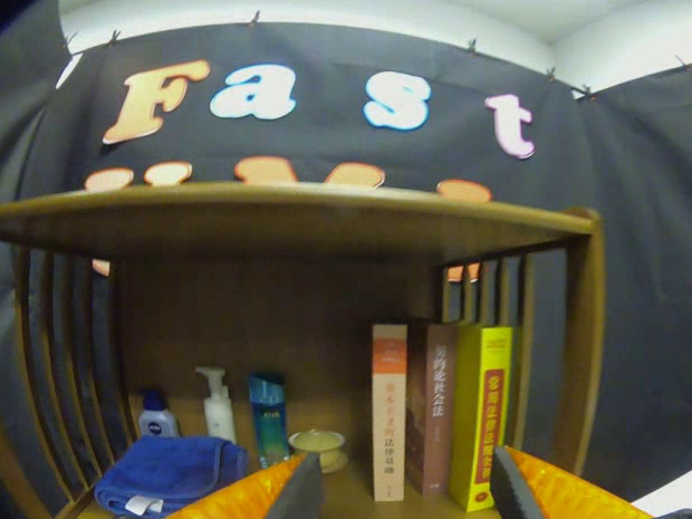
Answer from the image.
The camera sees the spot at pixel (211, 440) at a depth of 41 centimeters.
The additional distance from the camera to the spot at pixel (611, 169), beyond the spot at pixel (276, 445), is 67 centimeters.
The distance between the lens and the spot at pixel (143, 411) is 48 centimeters.
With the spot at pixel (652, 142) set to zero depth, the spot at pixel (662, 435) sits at -26 centimeters.
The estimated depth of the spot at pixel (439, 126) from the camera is 106 centimeters.
